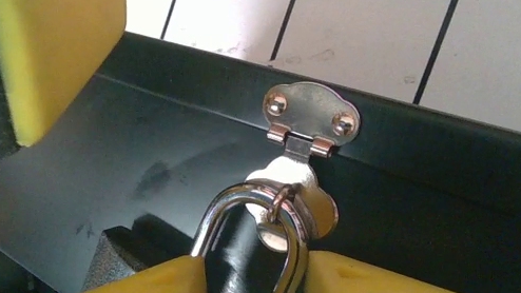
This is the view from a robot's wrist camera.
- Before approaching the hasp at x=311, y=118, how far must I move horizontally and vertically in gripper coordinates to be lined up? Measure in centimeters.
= right: 1.3; up: 3.1
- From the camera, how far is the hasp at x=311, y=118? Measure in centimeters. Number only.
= 9.5
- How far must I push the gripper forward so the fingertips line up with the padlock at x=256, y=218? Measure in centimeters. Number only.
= 1.2
